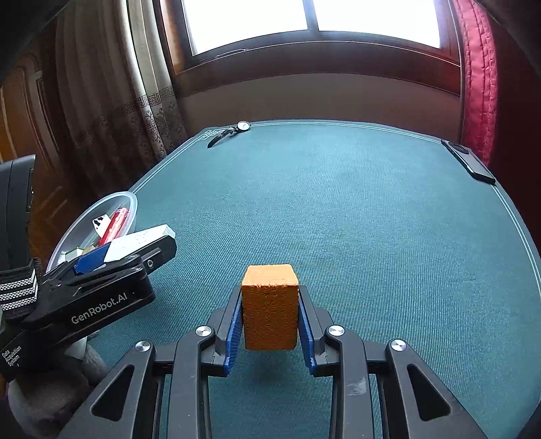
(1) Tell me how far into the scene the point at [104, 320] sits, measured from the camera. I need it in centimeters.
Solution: 7.0 cm.
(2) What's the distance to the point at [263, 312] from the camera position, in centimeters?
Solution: 10.2 cm.
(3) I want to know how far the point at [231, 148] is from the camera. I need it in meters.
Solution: 0.390 m.
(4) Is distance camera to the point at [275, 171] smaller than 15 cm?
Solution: No.
